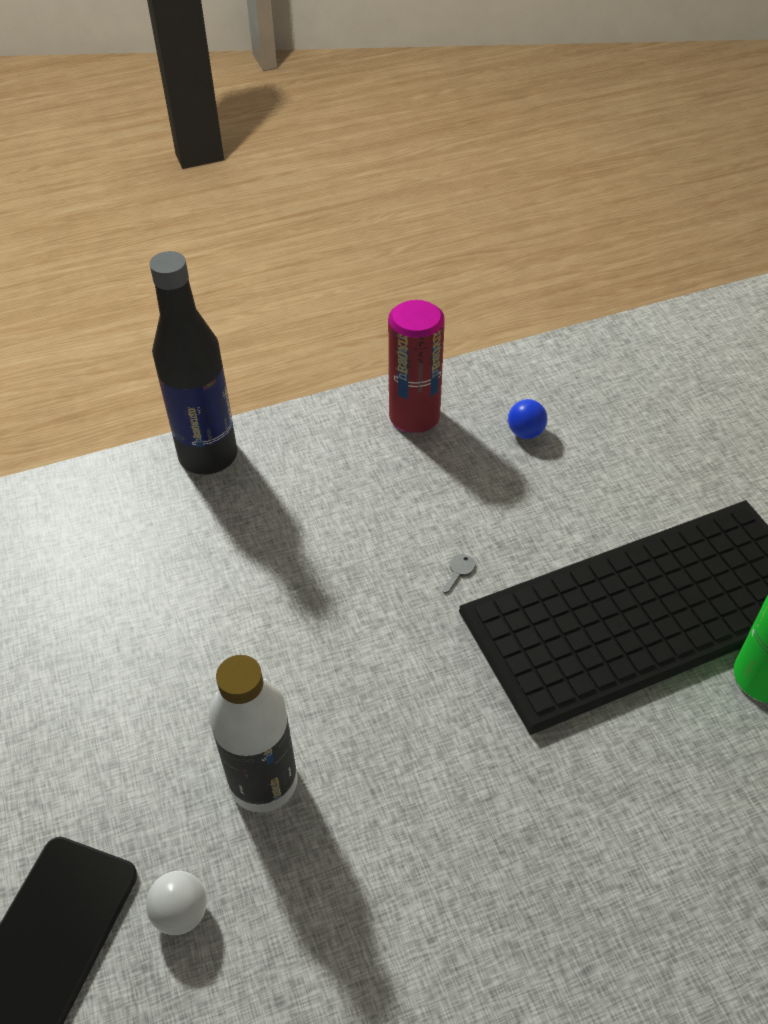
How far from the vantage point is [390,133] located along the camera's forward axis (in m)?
3.171

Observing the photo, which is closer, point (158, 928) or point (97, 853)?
point (158, 928)

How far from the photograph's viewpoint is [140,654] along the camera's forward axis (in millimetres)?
862

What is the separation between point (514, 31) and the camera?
350.6 cm

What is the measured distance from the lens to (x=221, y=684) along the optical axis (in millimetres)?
660

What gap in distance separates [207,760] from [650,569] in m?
0.415

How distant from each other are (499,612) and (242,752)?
0.905ft

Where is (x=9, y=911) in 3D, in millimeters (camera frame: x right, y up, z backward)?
(-267, -285, -717)

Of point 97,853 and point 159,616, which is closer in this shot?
point 97,853

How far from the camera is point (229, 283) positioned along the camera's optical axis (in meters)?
2.691

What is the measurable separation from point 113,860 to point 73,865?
2.9 centimetres

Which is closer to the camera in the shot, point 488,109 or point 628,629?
point 628,629

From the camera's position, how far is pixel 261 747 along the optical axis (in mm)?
693

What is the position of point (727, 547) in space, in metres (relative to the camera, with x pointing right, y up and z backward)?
(0.310, -0.032, -0.909)

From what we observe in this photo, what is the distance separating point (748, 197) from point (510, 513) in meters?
2.364

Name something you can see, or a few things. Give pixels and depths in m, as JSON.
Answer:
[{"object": "bottle", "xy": [252, 736], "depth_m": 0.683}, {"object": "keyboard", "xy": [625, 616], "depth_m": 0.862}]

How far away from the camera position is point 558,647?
843mm

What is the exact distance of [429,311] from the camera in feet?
3.095
